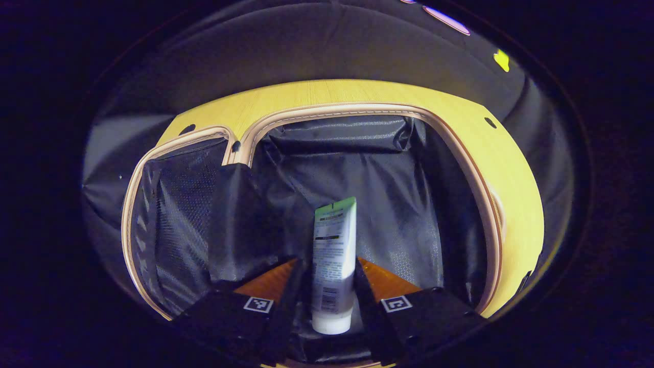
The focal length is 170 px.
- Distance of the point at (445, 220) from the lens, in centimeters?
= 16
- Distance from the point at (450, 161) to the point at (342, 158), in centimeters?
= 14
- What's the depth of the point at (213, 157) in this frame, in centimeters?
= 16
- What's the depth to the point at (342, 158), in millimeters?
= 202
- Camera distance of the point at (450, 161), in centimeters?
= 15
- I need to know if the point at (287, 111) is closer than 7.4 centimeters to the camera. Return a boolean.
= false
